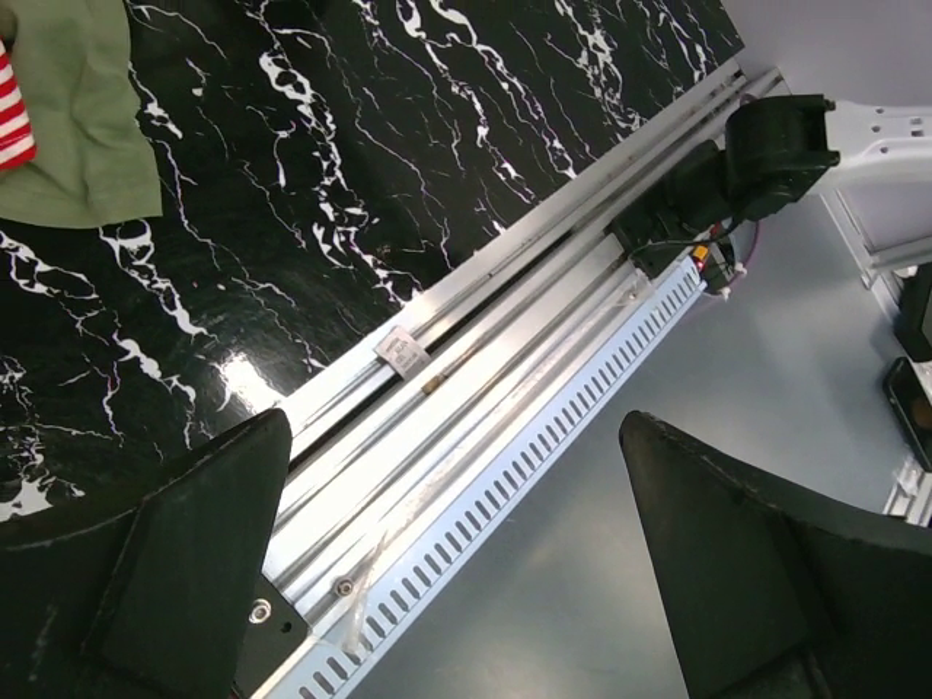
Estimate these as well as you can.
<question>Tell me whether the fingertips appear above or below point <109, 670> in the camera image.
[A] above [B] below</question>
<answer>[A]</answer>
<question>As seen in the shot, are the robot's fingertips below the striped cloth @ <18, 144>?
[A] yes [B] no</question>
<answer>[A]</answer>
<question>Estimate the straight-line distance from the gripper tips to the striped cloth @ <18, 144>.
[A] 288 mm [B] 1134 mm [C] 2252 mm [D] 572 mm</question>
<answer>[A]</answer>
